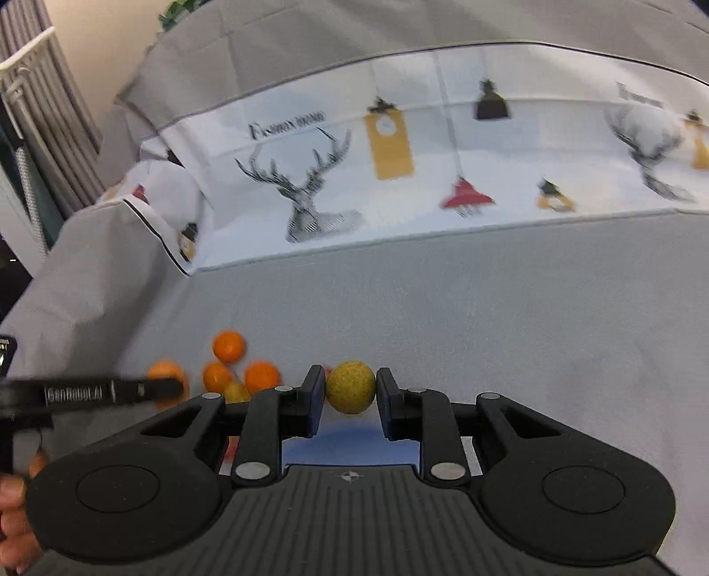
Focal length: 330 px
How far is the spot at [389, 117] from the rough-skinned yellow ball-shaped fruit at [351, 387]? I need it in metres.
0.456 metres

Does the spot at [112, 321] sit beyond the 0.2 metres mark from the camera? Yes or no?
Yes

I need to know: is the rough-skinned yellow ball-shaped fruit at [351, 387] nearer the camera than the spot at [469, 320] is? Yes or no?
Yes

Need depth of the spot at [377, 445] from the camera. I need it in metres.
0.250 metres

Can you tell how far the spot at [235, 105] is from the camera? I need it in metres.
0.468 metres

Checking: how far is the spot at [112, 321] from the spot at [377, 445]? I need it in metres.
0.362 metres

